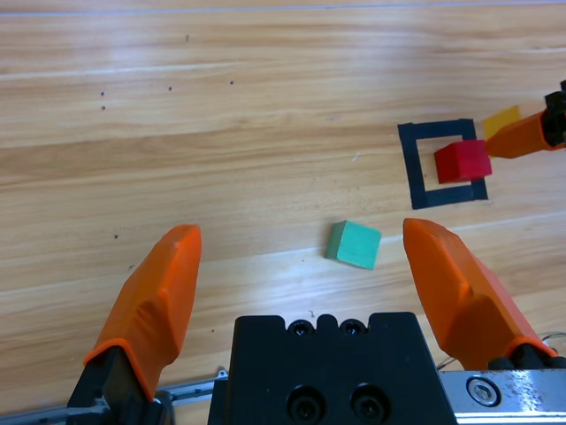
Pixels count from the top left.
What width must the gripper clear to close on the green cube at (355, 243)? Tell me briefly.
My estimate is 5.0 centimetres.
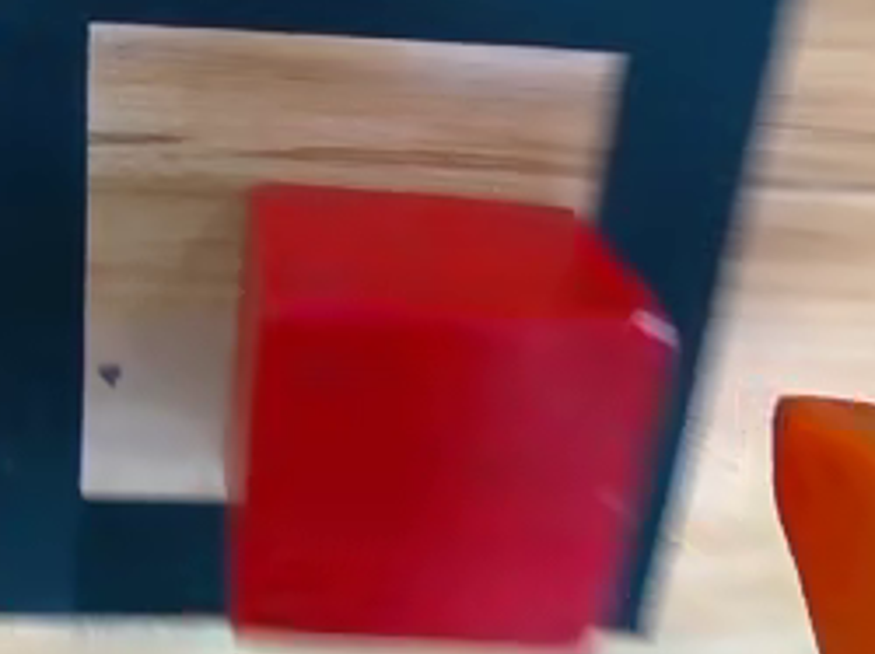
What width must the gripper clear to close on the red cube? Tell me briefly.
My estimate is 4.2 centimetres.
